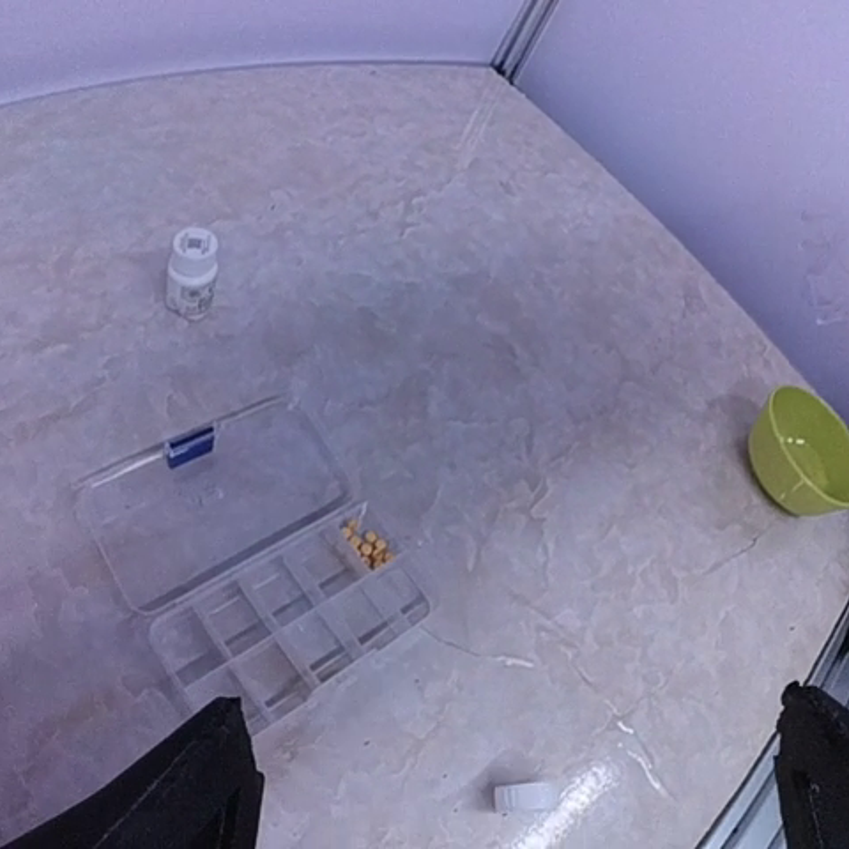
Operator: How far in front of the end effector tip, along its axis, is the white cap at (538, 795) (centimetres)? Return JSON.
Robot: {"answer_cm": 9.7}
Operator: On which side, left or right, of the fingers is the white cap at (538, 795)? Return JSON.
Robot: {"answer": "right"}
